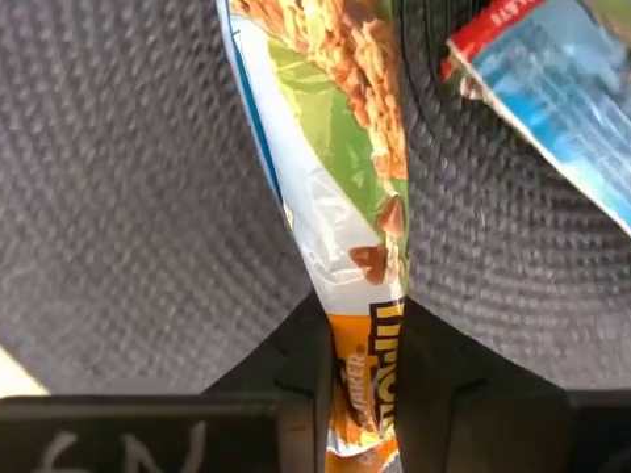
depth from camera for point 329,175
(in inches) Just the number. 3.1
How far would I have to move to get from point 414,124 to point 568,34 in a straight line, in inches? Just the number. 1.4
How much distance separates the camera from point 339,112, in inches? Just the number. 3.0
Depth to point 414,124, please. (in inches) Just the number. 4.2
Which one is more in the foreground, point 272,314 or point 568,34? point 568,34
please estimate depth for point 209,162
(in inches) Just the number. 4.3
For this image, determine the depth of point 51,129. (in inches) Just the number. 4.2
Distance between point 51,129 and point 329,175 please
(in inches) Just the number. 3.0
